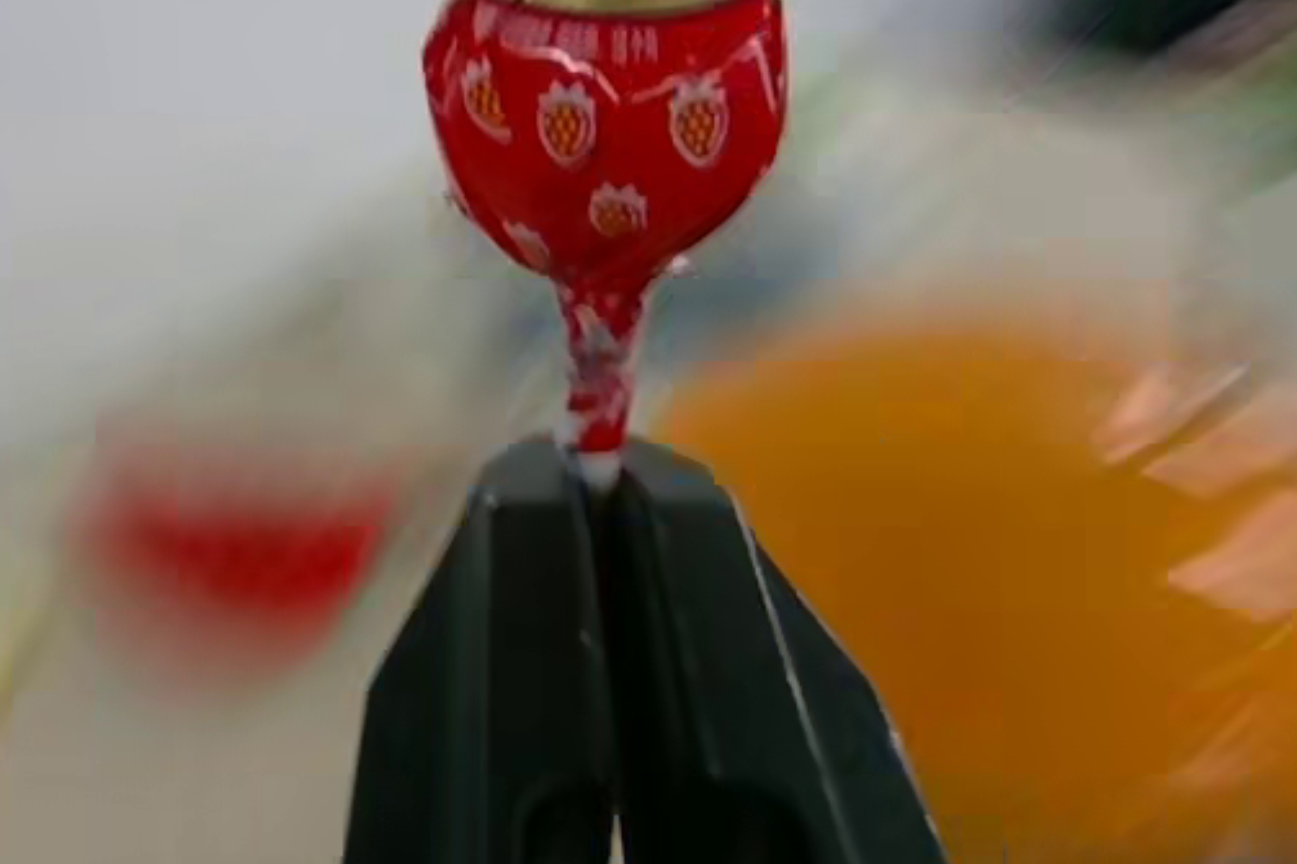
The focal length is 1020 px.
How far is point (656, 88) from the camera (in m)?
0.075
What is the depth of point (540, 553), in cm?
7.2
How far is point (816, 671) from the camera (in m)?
0.064
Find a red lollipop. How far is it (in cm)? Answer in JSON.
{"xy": [609, 78], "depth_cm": 7.5}
